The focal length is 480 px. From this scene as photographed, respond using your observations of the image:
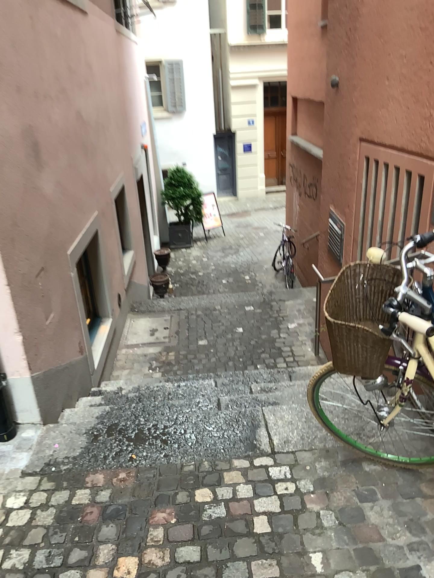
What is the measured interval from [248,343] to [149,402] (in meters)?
2.04

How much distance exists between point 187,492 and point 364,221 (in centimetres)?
218

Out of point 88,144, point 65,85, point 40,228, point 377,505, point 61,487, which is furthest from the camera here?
point 88,144

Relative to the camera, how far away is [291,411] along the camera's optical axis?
2.85m

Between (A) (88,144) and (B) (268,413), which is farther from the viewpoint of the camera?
(A) (88,144)

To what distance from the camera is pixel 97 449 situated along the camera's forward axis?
2531mm

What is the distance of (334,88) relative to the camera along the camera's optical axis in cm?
396

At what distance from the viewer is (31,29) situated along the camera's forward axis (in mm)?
2986

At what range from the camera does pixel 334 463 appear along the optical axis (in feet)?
7.58

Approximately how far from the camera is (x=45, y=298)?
9.65 feet

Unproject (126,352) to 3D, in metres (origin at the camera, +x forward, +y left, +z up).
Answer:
(4.85, 0.90, -0.70)

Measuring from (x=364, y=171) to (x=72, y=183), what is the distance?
2188 mm

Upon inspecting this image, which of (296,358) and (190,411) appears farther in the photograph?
(296,358)

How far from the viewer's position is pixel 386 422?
2.06 metres

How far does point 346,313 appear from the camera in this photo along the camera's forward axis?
6.46 feet

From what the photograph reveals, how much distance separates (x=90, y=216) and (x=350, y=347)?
3181 millimetres

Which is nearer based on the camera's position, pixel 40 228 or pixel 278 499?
pixel 278 499

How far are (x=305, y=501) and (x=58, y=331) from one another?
1.86 m

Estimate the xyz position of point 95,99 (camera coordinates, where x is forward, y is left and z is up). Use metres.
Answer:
(4.84, 1.21, 1.84)

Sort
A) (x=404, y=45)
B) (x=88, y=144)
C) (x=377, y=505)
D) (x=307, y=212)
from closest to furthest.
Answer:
(x=377, y=505)
(x=404, y=45)
(x=88, y=144)
(x=307, y=212)

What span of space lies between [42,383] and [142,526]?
3.63 feet

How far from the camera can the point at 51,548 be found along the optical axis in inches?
76.2

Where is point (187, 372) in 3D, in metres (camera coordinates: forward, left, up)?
(4.37, 0.26, -0.81)
